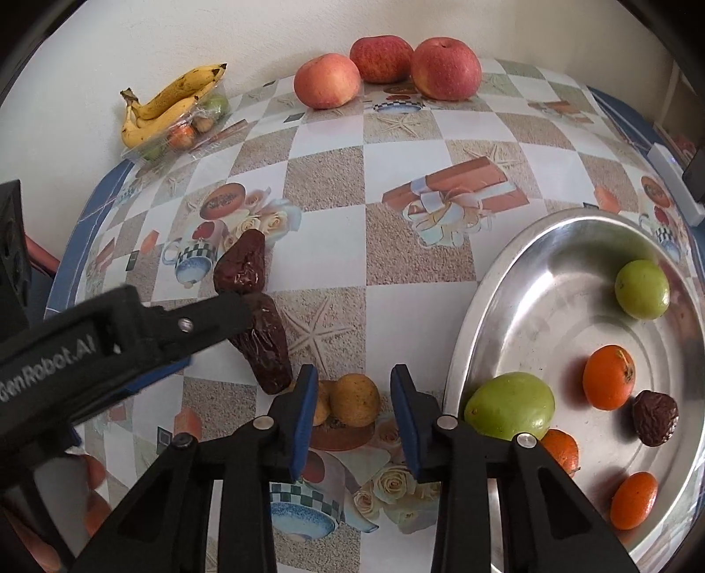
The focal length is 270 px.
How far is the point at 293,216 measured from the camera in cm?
18.9

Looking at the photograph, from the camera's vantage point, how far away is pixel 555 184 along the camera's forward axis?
14.8 centimetres

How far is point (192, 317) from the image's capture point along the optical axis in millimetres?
89

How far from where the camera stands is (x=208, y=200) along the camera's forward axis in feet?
0.724

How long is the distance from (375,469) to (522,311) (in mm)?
117

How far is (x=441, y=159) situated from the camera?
0.572ft

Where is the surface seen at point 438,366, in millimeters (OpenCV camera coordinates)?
(46, 34, 135)

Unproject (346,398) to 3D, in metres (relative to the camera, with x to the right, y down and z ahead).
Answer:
(-0.002, 0.044, 0.118)

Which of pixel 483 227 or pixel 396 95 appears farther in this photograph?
pixel 396 95

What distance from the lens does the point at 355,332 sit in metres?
0.152

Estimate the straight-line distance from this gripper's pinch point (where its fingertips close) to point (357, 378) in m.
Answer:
0.005

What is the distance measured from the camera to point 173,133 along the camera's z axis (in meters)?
0.261

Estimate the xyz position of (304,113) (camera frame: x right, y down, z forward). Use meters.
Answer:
(-0.052, -0.210, 0.245)

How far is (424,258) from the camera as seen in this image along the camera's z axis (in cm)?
15.7

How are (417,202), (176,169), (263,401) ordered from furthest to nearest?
(176,169), (417,202), (263,401)

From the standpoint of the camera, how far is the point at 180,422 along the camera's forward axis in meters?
0.153

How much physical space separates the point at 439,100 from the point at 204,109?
0.299 m

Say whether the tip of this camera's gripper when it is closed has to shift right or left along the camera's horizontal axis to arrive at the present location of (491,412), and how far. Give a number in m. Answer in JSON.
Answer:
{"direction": "right", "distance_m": 0.052}

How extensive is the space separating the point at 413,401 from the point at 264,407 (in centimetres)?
9.6

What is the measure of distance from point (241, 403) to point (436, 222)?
0.168 metres

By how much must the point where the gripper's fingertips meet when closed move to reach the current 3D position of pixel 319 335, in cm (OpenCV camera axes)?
(-1.9, -1.8, 2.6)

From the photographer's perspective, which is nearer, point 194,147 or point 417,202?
point 417,202

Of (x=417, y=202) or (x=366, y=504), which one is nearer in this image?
(x=366, y=504)

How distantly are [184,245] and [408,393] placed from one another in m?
0.223

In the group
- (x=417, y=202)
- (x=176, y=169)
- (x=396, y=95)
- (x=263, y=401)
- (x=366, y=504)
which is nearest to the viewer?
(x=366, y=504)

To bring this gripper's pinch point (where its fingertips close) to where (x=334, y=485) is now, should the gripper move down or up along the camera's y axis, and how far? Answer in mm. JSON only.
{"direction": "down", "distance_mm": 62}

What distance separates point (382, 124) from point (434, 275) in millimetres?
153
